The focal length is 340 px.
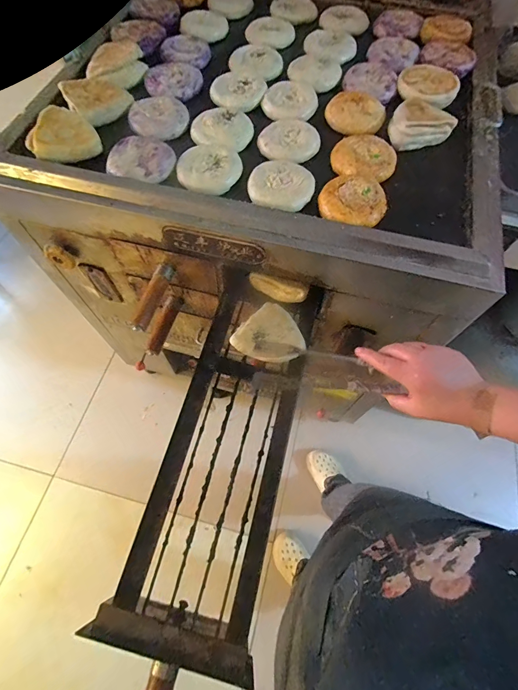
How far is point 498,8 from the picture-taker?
1.030 metres

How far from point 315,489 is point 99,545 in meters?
0.780

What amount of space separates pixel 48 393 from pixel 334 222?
1.541m

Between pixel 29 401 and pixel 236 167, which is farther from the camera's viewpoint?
pixel 29 401

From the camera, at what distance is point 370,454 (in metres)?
1.350

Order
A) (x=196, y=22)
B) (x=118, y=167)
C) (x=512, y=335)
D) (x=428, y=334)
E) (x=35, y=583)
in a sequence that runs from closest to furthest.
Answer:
1. (x=118, y=167)
2. (x=428, y=334)
3. (x=196, y=22)
4. (x=512, y=335)
5. (x=35, y=583)

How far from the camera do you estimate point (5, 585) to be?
3.628 feet

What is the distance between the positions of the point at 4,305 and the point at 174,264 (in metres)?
1.528

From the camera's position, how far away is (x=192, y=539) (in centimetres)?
47.8

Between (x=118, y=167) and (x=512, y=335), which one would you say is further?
(x=512, y=335)

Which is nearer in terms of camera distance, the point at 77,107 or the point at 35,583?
the point at 77,107

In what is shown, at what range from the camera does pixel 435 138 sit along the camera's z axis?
0.593 m

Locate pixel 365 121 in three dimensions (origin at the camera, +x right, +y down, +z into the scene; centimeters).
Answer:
(19.0, -39.6, 60.9)

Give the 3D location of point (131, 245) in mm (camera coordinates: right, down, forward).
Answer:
(-224, -175, 603)

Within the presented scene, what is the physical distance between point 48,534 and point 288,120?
141.3 cm

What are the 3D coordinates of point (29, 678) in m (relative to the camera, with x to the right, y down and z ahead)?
(-0.695, 1.009, 1.038)

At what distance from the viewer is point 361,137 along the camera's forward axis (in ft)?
1.892

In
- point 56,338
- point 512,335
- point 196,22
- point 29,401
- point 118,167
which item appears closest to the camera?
point 118,167

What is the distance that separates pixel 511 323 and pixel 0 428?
5.735 ft

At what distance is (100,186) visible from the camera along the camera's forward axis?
0.536m

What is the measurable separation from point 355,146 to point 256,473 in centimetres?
54.9

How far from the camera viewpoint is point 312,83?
2.161ft

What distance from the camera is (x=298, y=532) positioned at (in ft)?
3.876
